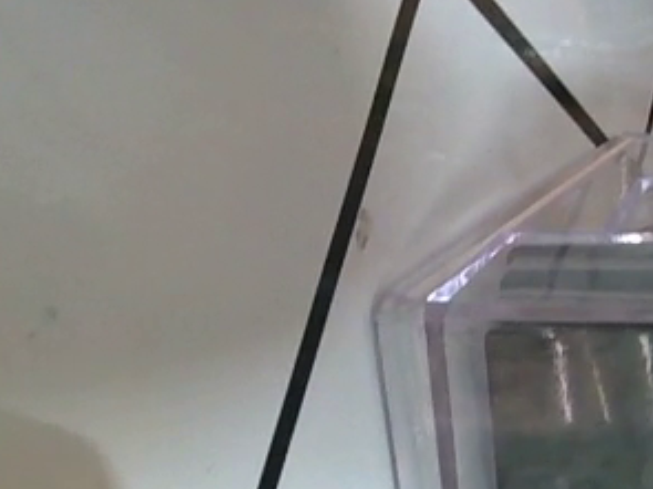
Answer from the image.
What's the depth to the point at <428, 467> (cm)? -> Roughly 14.3 cm.
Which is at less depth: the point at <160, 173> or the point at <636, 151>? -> The point at <160, 173>.
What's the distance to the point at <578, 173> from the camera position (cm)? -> Roughly 17.7 cm.
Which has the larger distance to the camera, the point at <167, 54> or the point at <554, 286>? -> The point at <554, 286>.
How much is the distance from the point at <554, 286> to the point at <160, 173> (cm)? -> Roughly 6.7 cm.
